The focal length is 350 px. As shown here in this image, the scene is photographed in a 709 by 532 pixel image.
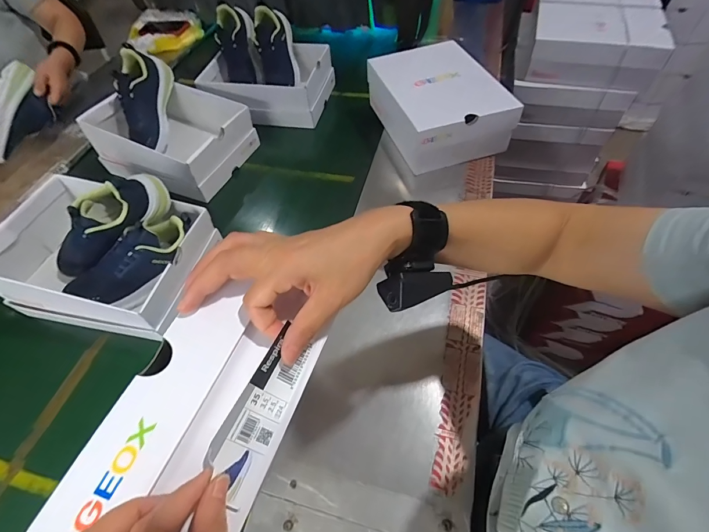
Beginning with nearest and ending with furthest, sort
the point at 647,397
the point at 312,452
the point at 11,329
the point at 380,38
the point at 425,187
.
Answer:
the point at 647,397
the point at 312,452
the point at 425,187
the point at 11,329
the point at 380,38

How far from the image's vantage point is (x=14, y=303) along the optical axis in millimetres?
638

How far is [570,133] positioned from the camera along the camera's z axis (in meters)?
1.134

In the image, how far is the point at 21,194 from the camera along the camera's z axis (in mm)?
880

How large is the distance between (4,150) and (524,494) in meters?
1.211

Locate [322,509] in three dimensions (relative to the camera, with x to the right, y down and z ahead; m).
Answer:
(-0.041, 0.309, 0.450)

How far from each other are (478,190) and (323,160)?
0.416m

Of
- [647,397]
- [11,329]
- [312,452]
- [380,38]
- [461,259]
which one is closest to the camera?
[647,397]

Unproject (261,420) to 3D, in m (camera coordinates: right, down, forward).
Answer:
(-0.068, 0.113, 0.260)

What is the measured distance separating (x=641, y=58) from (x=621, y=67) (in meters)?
0.043

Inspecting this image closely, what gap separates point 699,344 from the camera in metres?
0.221

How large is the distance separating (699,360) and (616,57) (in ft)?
3.497

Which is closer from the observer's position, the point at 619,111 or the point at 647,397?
the point at 647,397

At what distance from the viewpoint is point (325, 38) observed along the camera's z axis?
1289 millimetres

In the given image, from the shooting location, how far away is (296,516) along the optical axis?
44.9 centimetres

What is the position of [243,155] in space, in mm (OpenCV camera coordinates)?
(-286, -284, 914)

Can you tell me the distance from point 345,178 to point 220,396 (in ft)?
2.211

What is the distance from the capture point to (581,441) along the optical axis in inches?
9.64

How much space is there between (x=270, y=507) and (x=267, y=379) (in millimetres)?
298

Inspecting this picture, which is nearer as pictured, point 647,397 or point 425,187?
point 647,397

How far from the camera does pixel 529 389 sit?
1.923ft

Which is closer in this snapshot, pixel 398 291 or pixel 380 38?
pixel 398 291

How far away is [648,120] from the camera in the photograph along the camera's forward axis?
205.7cm
